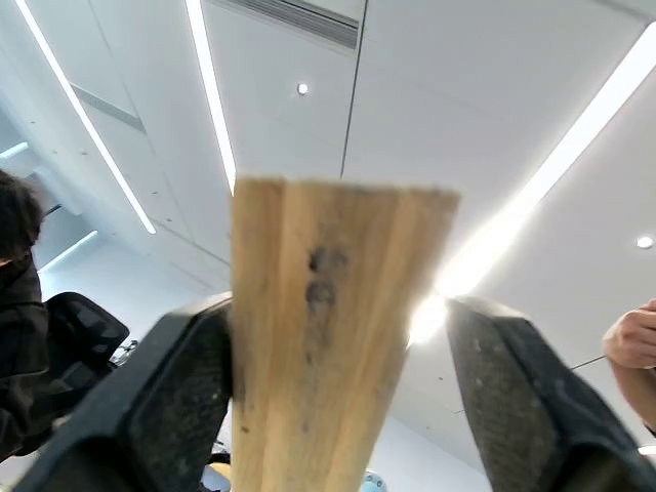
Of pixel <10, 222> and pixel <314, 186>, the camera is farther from pixel <10, 222>.
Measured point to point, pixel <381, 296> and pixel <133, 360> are 51 mm apart.
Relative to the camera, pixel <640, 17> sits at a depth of 895 mm.
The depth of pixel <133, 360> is 58 mm.
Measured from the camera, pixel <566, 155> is 1255 mm away.
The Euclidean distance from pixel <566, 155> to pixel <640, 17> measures 470 mm.
